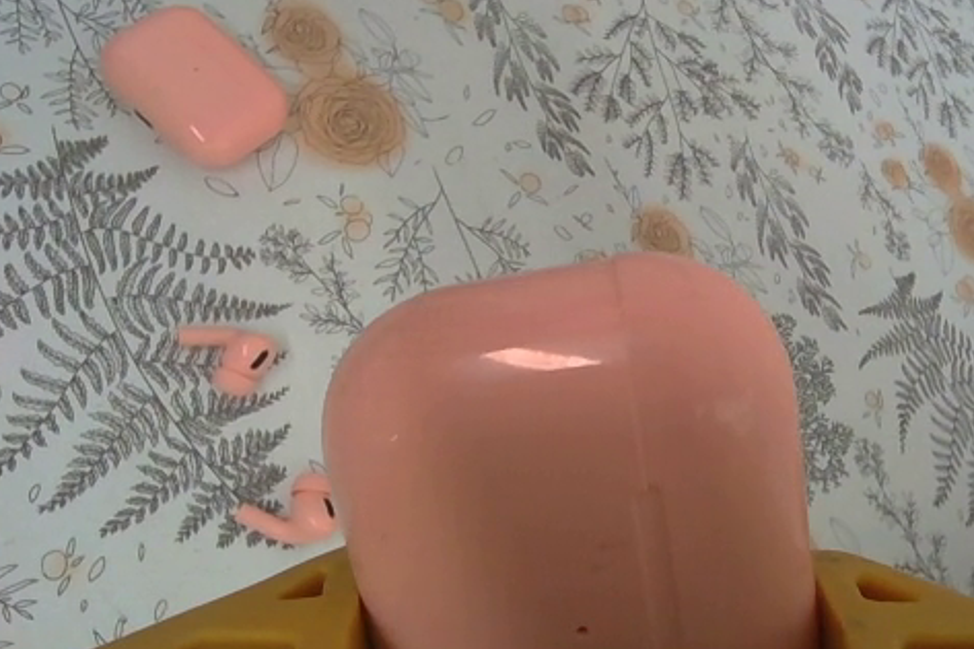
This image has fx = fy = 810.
Input: Looking at the gripper camera image, is the pink charging case at (171, 64) wider than 120 mm?
Output: Nope
Input: Taking the salmon-pink charging case at (565, 446) as the reference, is the pink charging case at (171, 64) closer or farther from the camera's point of view?
Output: farther
Input: Would a person carrying the earbud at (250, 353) over to the salmon-pink charging case at (565, 446) have to move it toward the right or the left side of the photo?
Output: right
